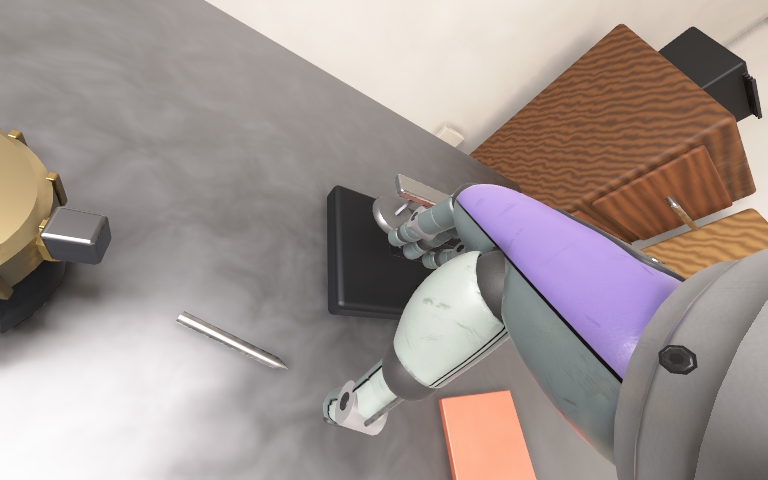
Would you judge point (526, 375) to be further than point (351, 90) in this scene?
No

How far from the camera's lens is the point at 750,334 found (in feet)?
0.11

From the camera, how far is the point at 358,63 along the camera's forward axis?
4.099ft

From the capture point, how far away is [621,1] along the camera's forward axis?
1154 millimetres

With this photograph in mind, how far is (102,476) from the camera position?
0.18m

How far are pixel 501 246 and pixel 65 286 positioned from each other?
30.6cm

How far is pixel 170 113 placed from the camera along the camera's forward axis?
1.084 ft

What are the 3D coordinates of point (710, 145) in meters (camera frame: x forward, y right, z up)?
(0.856, 1.005, 0.291)

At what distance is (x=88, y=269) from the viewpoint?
0.730 ft

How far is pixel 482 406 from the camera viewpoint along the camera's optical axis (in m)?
0.38

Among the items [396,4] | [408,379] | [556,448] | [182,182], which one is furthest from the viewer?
[396,4]

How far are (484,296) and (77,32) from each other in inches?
19.86

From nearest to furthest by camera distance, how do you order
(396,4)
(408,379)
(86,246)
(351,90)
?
(408,379) < (86,246) < (351,90) < (396,4)

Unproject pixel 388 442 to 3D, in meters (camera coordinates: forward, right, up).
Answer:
(0.294, 0.005, -0.214)

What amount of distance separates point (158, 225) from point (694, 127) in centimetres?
132.3

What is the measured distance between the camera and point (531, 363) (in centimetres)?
6.2

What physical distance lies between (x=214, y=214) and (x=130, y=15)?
311 millimetres

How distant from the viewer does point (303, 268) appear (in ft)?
1.10

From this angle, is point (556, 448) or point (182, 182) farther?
point (556, 448)

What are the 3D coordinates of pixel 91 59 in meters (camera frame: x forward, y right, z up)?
(0.306, -0.322, 0.199)

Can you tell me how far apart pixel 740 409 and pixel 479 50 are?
61.34 inches

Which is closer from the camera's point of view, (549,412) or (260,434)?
(260,434)

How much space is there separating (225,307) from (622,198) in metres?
1.29
